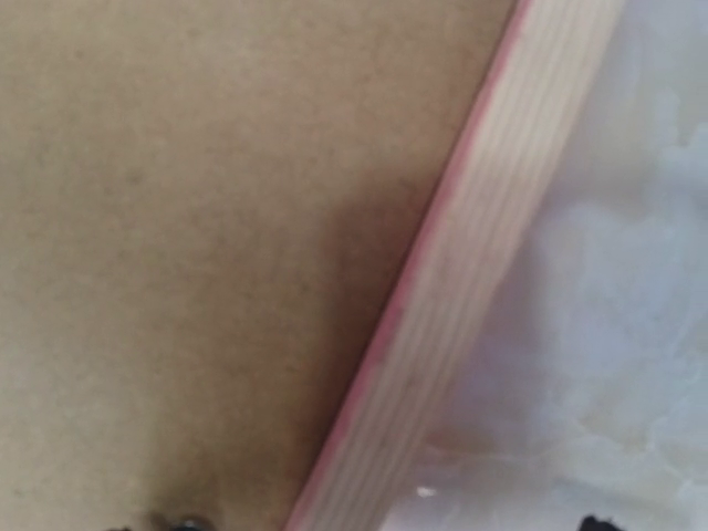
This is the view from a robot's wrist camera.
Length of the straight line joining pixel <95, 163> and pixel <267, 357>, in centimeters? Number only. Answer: 4.4
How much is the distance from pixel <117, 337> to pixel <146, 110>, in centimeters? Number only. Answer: 4.0
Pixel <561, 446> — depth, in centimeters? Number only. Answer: 11.4
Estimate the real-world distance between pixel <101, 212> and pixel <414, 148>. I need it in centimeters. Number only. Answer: 5.4
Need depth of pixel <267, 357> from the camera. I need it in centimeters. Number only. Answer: 9.6
